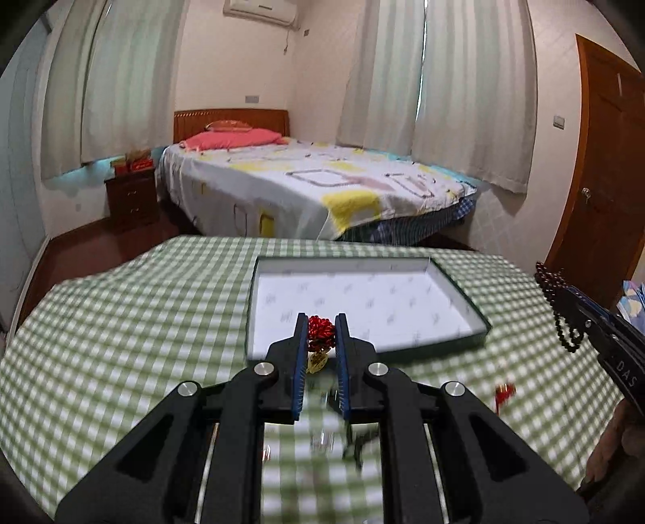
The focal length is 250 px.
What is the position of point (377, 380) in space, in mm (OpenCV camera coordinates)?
(18, 39, 73)

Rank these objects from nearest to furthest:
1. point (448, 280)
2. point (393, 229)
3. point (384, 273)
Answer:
point (448, 280)
point (384, 273)
point (393, 229)

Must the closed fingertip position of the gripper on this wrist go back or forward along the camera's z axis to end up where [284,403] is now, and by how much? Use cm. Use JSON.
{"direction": "back", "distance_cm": 6.4}

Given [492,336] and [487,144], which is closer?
[492,336]

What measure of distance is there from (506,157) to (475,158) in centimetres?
22.8

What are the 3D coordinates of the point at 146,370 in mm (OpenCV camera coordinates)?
(-213, 132, 223)

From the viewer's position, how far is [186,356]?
257mm

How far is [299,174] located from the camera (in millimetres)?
846

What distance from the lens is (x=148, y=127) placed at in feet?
5.175

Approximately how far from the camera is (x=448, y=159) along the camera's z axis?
4.961ft

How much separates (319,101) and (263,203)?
217.4 centimetres

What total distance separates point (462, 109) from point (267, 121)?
2071mm

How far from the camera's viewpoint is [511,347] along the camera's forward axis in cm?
29.7

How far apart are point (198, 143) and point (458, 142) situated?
78.85 inches

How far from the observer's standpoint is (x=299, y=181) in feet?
2.447

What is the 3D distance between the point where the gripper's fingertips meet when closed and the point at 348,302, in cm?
25.6

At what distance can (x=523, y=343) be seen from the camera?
0.990ft

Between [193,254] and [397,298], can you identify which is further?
[193,254]

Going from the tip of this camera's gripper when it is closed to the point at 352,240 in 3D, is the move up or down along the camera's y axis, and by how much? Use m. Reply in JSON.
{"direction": "up", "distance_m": 0.091}

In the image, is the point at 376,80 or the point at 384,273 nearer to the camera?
the point at 384,273

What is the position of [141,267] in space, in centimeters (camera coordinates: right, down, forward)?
(-37.4, 1.5, 41.4)

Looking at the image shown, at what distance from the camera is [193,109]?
187.7 centimetres

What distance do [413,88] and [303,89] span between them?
56.39 inches

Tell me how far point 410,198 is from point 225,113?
2.207 metres

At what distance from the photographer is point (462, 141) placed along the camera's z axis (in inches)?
54.31

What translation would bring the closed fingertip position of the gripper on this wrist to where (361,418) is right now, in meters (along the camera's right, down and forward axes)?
(0.012, 0.014, -0.065)

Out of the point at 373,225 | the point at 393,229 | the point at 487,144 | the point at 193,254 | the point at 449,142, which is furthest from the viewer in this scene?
the point at 449,142
